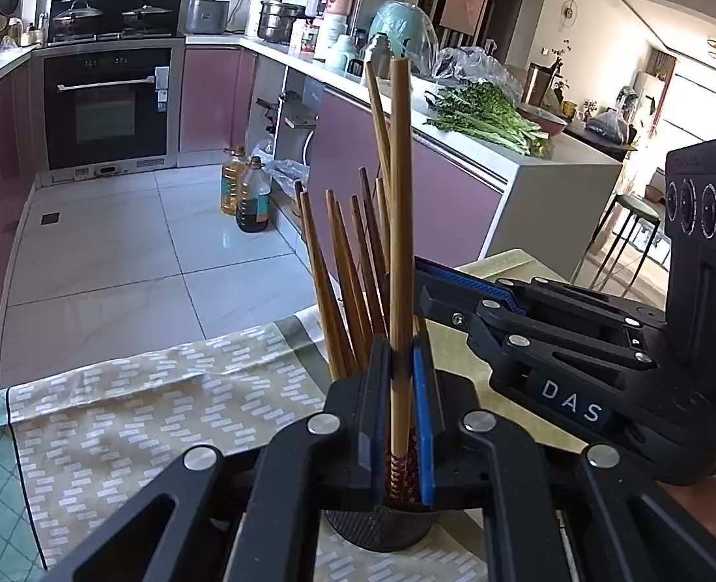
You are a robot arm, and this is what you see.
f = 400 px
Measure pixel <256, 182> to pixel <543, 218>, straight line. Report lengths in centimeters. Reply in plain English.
The distance separating pixel <256, 182> and pixel <543, 218> is roughly 130 centimeters.
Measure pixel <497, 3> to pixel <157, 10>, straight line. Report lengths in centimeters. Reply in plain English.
The distance separating pixel <497, 3> and pixel <157, 10> is roughly 333 centimeters.
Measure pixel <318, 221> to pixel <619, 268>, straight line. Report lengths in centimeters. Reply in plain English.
The distance separating pixel <318, 221> and pixel <619, 268> is roughly 245 centimeters.
